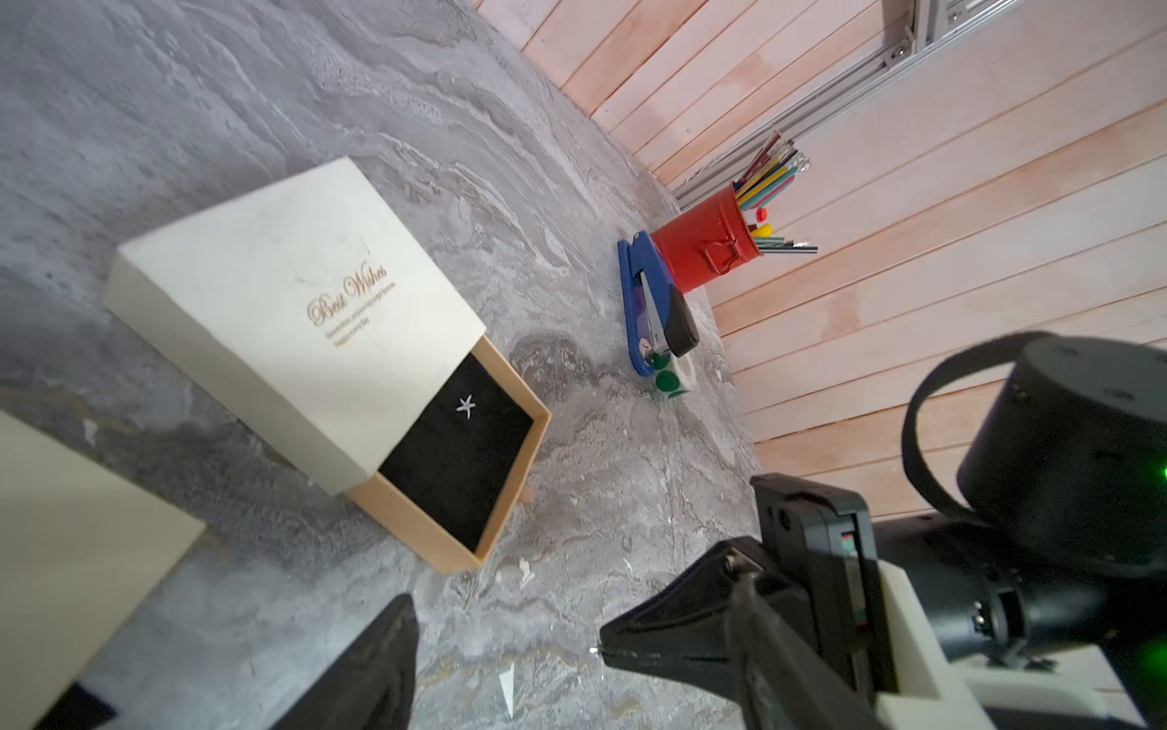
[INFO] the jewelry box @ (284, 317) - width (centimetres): 9.6
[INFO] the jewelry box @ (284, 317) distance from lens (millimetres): 136
